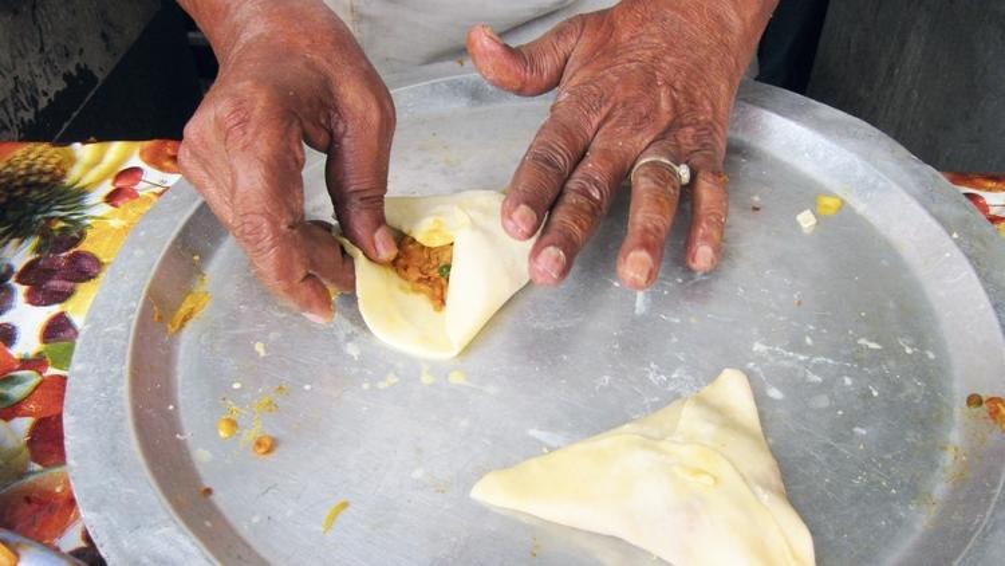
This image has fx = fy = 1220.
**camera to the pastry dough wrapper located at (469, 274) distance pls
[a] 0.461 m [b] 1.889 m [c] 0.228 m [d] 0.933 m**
a

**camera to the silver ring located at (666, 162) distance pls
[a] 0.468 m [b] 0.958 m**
a

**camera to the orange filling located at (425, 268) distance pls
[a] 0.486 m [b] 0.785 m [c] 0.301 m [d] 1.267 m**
a

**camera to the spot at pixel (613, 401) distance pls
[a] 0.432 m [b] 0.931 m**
a

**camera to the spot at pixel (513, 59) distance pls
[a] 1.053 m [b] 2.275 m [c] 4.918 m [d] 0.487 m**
d

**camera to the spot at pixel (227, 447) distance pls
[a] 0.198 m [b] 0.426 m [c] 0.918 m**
b

